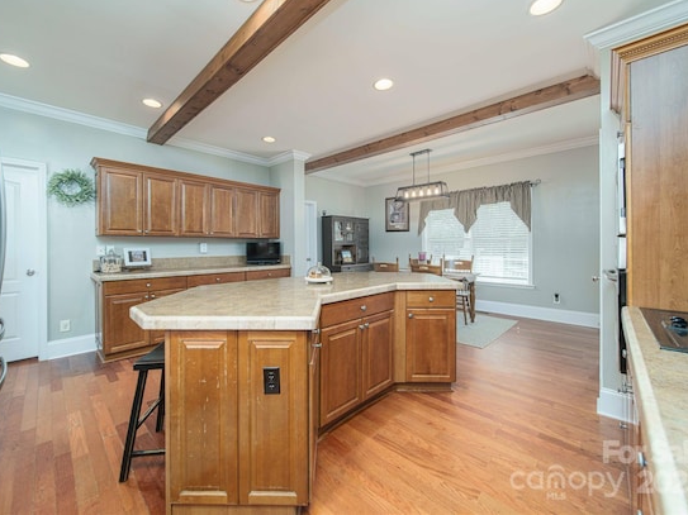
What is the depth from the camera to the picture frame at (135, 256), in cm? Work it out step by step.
Edge pixels: (123, 258), (151, 258)
Physical size across the line of sight ≈ 33.9 cm
Size in the image = 151 − 123 = 28 px
Focal length ≈ 300 px
Depth = focal length × physical size ÷ size in the image = 300 × 33.9 ÷ 28 = 363.2 cm
